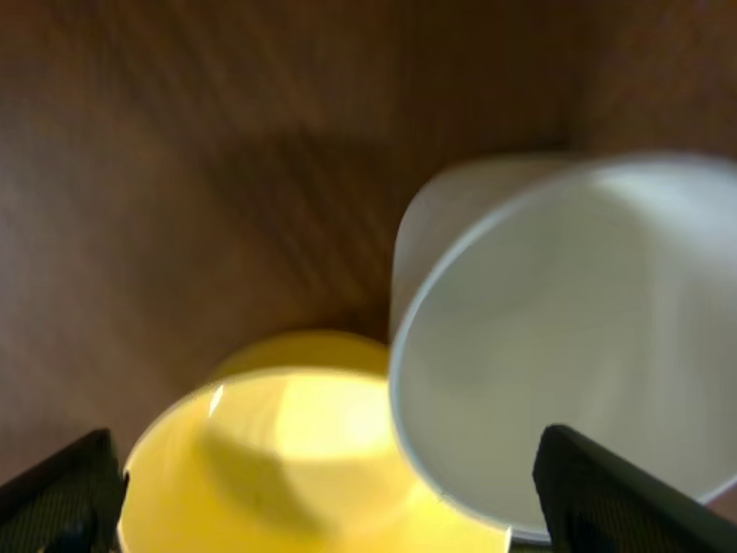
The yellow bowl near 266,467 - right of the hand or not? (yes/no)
no
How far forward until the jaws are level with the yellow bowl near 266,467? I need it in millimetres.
about 75 mm
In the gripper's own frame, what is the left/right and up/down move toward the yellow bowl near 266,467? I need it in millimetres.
26 mm to the left and 84 mm down
